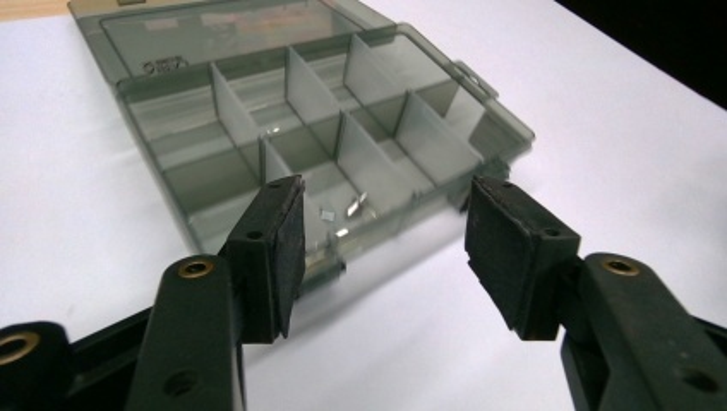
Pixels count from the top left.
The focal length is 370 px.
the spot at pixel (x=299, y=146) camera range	7.9 inches
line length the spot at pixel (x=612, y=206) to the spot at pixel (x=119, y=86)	12.4 inches
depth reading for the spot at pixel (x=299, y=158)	8.3 inches
